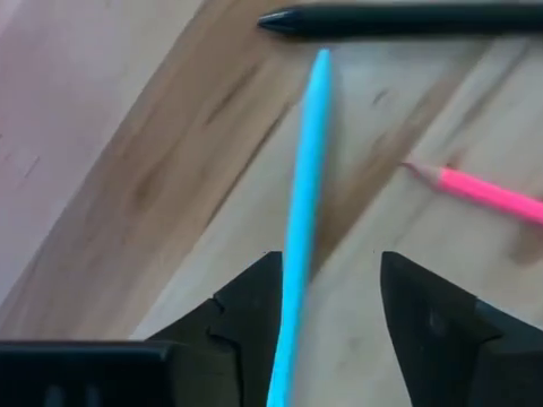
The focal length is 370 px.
Straight-line from the fingertips, is the pink pencil near (539, 213) further than 0.04 m away?
A: No
B: Yes
Answer: B
For horizontal centring in the photo, must the black pen near (460, 20) travel left or right?
A: right
B: left
Answer: B
what move in the camera's directions, left/right, up/down and forward/back, gets the black pen near (460, 20) to where the light-blue pencil near (304, 204) is?
A: right by 0.054 m, down by 0.063 m, forward by 0.007 m
B: left by 0.054 m, up by 0.063 m, forward by 0.007 m
C: right by 0.054 m, up by 0.063 m, forward by 0.007 m
D: left by 0.054 m, down by 0.063 m, forward by 0.007 m
Answer: D
